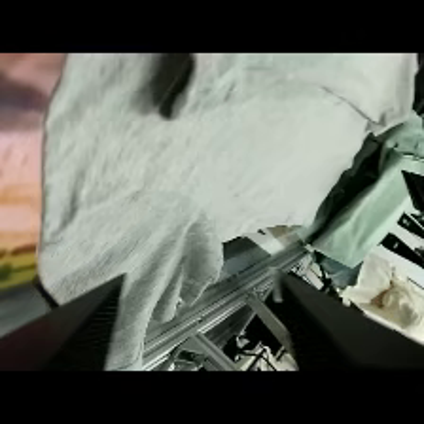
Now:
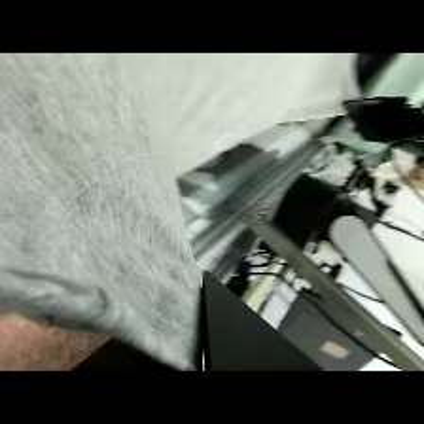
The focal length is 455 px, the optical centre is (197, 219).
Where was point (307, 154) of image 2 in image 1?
[295, 256]
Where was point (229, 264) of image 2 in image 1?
[221, 338]
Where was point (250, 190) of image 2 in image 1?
[250, 274]
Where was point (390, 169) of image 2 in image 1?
[356, 291]
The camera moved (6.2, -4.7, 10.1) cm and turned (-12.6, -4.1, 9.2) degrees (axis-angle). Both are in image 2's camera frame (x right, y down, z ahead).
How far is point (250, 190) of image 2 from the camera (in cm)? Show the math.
Same point in image 1: (250, 274)
Lens distortion: small
With the camera's turn undone = (250, 274) rotated by (12.6, 4.1, -9.2) degrees = (283, 162)
Shift in x = 283 - 250 = 33 px
Pixels from centre = 283 - 197 = 86 px
Depth = (focal length * move right - pixels from centre * move ahead) / shift = (455 * 6.2 - 86 * 10.1) / 33 = (2821 - 868.6) / 33 = 1952.4 / 33 = 59.2 cm
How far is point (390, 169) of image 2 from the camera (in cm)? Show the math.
Same point in image 1: (356, 291)
Lens distortion: small
With the camera's turn undone = (356, 291) rotated by (12.6, 4.1, -9.2) degrees = (394, 162)
Shift in y = 162 - 169 = -7 px, too small to triangulate
Estimated depth: about 221.8 cm
